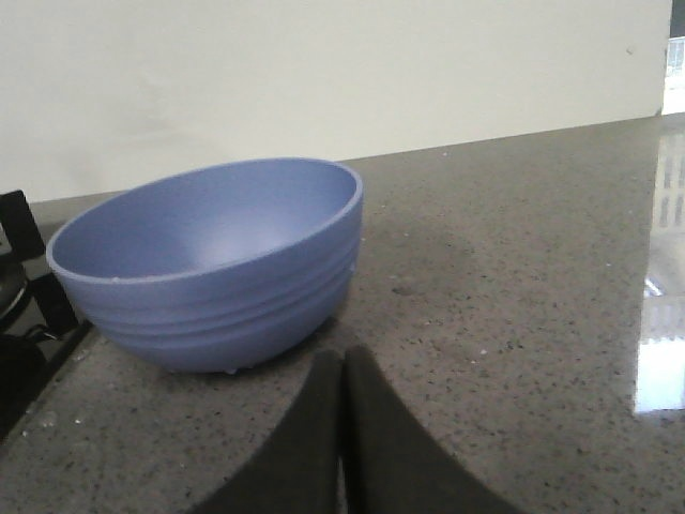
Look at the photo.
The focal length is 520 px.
Out of the surface at column 166, row 399 and the surface at column 131, row 283, closest to the camera is the surface at column 131, row 283.
Out of the surface at column 471, row 419 and the surface at column 84, row 120, closest to the camera is the surface at column 471, row 419.
The direct distance between the surface at column 198, row 156 and the surface at column 471, row 419 works out to 44.7 centimetres.
